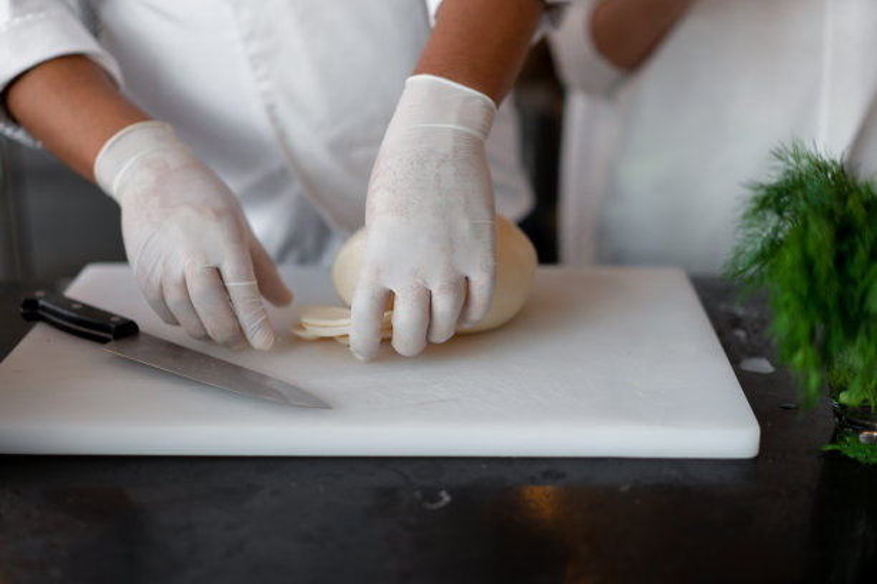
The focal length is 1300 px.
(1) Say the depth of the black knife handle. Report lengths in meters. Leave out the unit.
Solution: 1.107
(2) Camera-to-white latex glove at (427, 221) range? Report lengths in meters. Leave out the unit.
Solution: 1.017
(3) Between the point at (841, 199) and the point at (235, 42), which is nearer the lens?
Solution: point at (841, 199)
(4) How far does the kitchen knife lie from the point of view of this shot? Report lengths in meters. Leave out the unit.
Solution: 1.061
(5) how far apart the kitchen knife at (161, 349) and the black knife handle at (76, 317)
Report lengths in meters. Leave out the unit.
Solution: 0.098
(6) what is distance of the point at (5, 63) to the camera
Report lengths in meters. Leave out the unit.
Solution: 1.137
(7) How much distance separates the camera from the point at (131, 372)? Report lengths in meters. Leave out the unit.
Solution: 1.045
